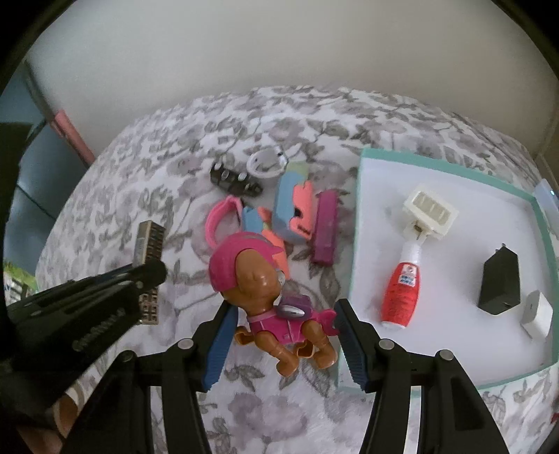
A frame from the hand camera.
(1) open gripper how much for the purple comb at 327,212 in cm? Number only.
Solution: 2.0
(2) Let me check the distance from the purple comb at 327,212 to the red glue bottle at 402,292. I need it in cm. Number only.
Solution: 10.4
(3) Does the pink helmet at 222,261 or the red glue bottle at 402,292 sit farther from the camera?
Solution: red glue bottle
